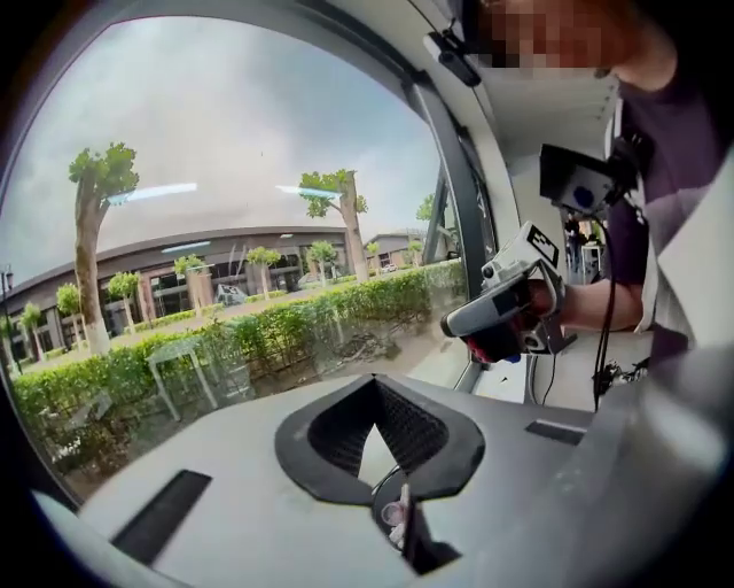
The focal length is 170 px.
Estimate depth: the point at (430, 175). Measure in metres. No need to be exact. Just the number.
0.81
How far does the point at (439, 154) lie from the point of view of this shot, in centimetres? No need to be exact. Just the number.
82
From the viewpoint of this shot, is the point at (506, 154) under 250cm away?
Yes.
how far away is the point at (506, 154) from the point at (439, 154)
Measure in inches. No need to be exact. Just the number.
52
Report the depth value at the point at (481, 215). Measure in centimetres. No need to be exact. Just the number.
82
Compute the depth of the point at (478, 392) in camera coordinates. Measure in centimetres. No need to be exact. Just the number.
76
